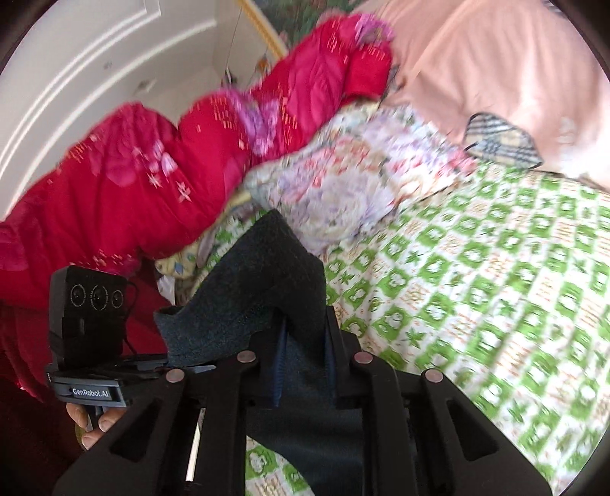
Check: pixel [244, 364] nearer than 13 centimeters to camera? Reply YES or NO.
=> YES
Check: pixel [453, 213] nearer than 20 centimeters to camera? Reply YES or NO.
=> NO
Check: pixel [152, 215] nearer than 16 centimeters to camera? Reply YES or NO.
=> NO
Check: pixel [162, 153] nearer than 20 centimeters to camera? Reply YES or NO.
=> NO
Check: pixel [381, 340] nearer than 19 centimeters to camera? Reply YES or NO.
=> NO
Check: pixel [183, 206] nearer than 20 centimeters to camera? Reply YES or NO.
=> NO
